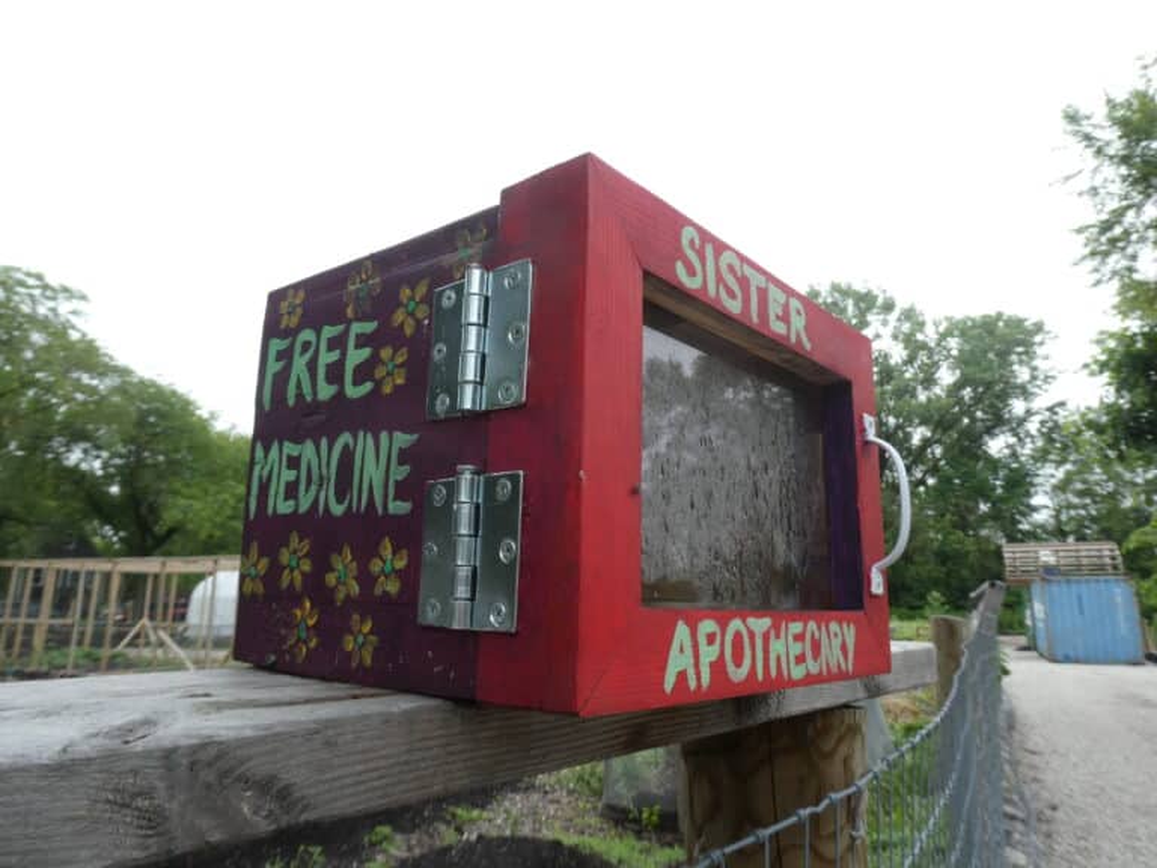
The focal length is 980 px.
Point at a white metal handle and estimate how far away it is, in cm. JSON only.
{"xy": [903, 507], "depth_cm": 64.1}
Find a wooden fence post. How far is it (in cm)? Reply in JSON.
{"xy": [776, 790], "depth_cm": 83.8}
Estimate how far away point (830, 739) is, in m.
0.825
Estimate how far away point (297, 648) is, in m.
0.552
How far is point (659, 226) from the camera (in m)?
0.532
